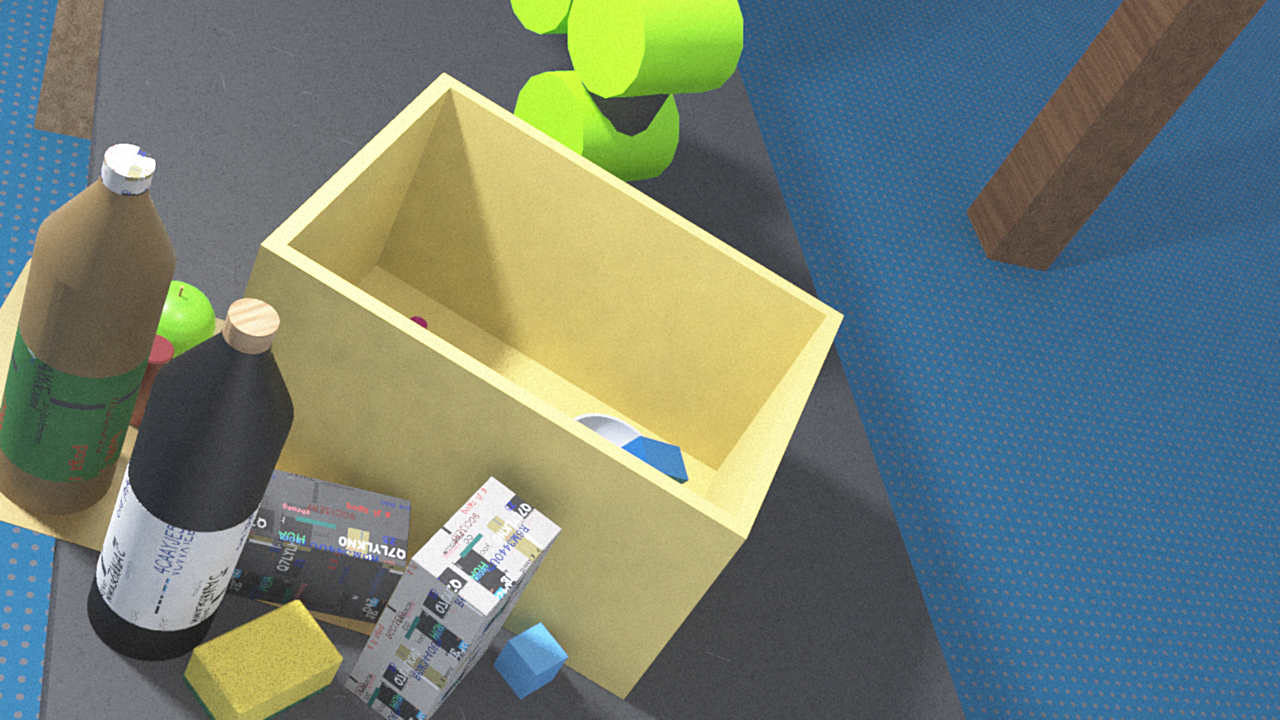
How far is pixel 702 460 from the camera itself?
1441 mm

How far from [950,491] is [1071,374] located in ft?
2.11

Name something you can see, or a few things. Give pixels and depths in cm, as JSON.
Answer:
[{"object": "box", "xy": [324, 548], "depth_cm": 110.8}, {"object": "bottle", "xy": [84, 339], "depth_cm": 99.9}]

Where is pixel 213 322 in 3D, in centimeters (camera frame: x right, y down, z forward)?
(-34.7, -3.1, 125.1)

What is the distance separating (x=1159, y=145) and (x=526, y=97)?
3.59m

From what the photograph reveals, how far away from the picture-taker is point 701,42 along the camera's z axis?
133.4 centimetres

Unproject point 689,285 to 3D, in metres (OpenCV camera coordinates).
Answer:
(0.043, -0.065, 1.335)

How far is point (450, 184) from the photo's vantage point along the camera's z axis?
136.1cm

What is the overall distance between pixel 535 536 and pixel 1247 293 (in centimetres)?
355.8

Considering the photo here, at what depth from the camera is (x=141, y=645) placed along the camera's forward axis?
3.488ft

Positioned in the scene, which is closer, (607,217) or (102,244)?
(102,244)

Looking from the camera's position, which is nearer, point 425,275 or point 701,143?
point 425,275

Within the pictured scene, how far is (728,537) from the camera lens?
1088mm

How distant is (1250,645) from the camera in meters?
3.14

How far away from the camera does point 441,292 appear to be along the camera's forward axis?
1.43 meters

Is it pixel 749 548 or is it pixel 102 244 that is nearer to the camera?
pixel 102 244

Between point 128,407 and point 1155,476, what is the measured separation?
277.9 cm

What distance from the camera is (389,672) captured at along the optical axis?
109.5 cm
